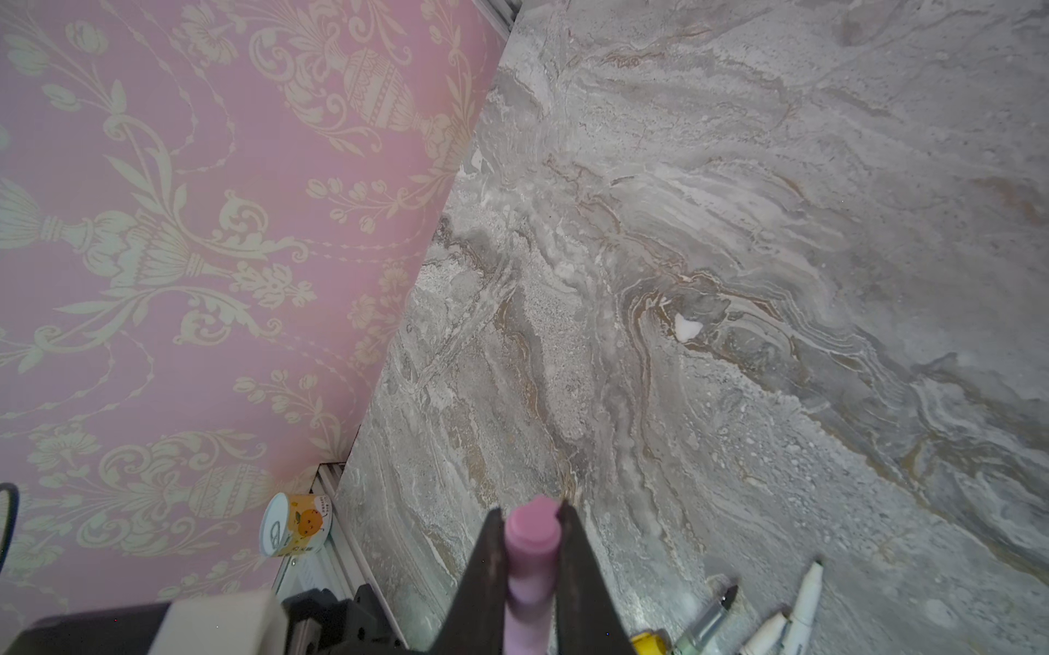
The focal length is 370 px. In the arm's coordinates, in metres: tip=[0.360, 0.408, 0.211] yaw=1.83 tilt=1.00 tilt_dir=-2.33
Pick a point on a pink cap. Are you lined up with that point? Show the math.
Pink cap: pixel (530, 535)
Where the gripper would land if lowered straight down: (715, 482)
Error right in the image ≈ 0.010 m (as if seen from straight overhead; perspective puts the point's pixel left of the landing spot)
Error up in the image ≈ 0.002 m
Image right, in the arm's axes = (cos(yaw), sin(yaw)) = (cos(1.83), sin(1.83)) = (-0.256, 0.967)
Image up, in the arm's axes = (-sin(yaw), cos(yaw)) = (-0.967, -0.256)
Move = error right × image right + error up × image up = 0.010 × (-0.256, 0.967) + 0.002 × (-0.967, -0.256) = (-0.004, 0.009) m
New position = tip + move = (0.360, 0.408) + (-0.004, 0.009) = (0.356, 0.417) m
Length of the move = √((-0.004)² + 0.009²) = 0.010 m
Lined up (within 0.02 m)? 0.010 < 0.02, so yes
